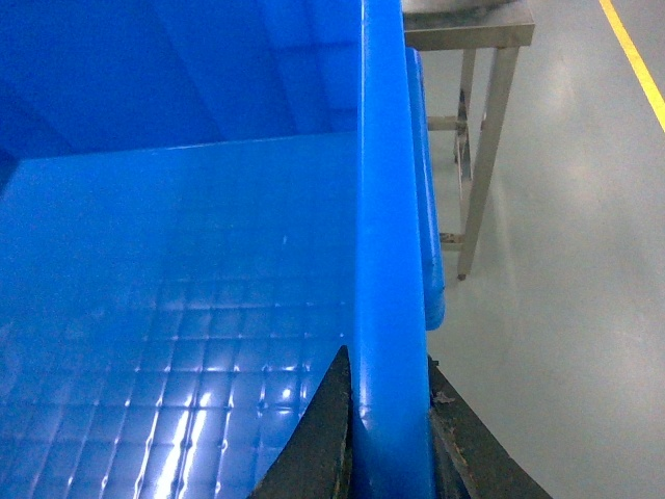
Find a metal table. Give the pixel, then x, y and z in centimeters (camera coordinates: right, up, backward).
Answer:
(483,134), at (30.6, 26.5, -89.2)

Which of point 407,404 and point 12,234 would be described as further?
point 12,234

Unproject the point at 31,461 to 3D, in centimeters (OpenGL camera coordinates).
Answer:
(-19.5, -12.8, -26.0)

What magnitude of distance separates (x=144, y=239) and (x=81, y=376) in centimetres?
10.3

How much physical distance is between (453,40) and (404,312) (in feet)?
2.477

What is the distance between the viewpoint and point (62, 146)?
34.9 centimetres

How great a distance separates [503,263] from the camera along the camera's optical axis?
127.6 centimetres

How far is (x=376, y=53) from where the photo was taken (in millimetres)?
132

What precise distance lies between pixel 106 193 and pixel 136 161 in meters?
0.036

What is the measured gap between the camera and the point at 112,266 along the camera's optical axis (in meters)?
0.306

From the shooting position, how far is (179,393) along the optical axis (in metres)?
0.245

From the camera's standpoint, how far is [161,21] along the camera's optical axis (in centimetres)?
23.9

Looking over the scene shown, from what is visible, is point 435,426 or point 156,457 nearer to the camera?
point 435,426

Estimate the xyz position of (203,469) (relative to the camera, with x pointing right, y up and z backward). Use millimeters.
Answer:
(-78, -119, -233)

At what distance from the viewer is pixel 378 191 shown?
0.105 meters

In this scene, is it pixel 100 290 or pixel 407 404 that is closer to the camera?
pixel 407 404

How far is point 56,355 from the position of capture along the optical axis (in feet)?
0.921

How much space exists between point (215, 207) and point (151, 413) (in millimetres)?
150
